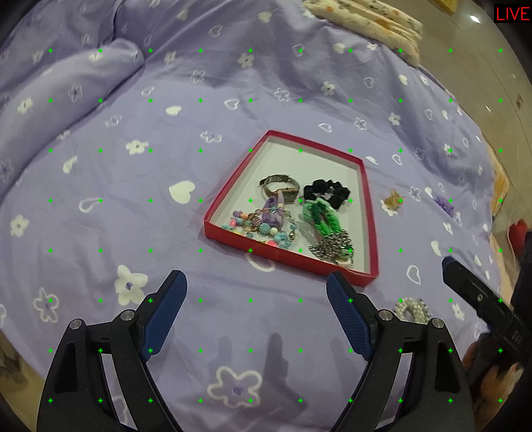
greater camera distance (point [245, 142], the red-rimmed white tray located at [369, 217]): Point [245, 142].
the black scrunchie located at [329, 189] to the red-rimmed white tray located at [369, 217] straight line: 3 in.
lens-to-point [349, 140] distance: 18 in.
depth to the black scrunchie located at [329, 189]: 13 in.
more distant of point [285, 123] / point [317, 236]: Point [285, 123].
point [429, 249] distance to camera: 12 in.
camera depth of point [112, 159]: 11 in.
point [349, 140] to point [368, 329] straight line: 20 in.
